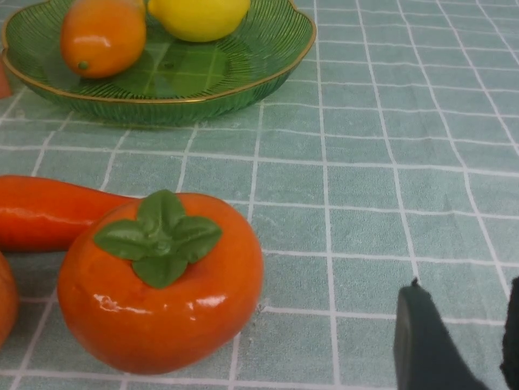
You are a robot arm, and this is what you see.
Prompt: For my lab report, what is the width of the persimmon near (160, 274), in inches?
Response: Approximately 3.5 inches.

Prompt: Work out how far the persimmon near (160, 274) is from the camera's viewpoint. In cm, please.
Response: Approximately 19.5 centimetres.

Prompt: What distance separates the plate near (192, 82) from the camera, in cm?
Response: Approximately 41.4 centimetres.

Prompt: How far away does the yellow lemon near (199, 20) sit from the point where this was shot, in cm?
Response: Approximately 43.5 centimetres.

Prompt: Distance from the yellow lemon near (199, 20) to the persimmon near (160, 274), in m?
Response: Approximately 0.306 metres.

